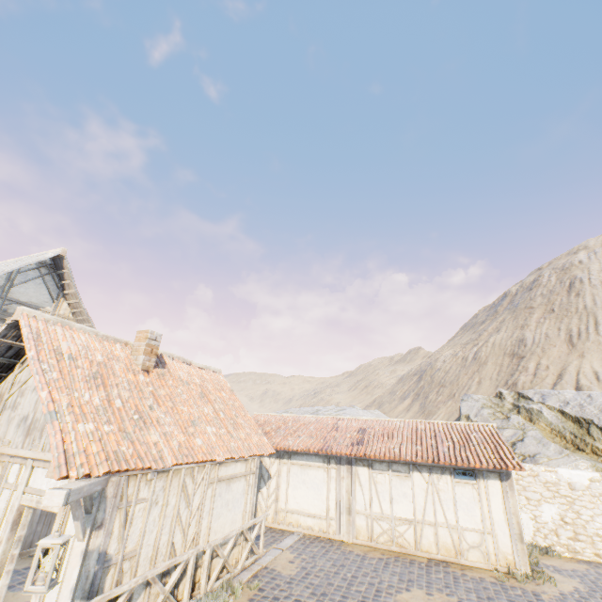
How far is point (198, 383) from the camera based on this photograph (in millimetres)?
10898

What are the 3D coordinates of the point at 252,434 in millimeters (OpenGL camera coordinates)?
(-1774, -4874, -11023)

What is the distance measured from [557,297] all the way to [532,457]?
2114 inches

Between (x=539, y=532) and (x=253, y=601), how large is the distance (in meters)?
11.7

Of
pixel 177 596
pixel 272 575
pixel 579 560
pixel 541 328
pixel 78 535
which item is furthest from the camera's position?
pixel 541 328

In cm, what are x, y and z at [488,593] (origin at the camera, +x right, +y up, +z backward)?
(517, -804, -829)

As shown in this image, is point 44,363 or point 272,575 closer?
point 44,363

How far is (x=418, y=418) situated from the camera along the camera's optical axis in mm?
49188

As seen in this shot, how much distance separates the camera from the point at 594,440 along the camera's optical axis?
1518 cm

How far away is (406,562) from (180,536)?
770 cm

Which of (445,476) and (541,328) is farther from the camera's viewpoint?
(541,328)

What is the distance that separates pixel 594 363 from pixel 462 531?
39626 mm

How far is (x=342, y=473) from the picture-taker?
12375 mm

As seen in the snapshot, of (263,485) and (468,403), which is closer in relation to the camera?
(263,485)

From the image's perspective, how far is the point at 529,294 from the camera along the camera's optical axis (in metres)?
63.2

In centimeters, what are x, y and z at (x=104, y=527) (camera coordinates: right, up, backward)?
(-348, -401, -534)

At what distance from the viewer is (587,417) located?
16.1 metres

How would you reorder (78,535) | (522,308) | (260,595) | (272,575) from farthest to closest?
(522,308)
(272,575)
(260,595)
(78,535)

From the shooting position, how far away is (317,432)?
555 inches

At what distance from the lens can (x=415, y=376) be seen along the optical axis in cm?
7044

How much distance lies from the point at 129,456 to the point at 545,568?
13694mm

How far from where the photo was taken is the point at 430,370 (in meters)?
64.2

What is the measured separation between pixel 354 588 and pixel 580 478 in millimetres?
10559
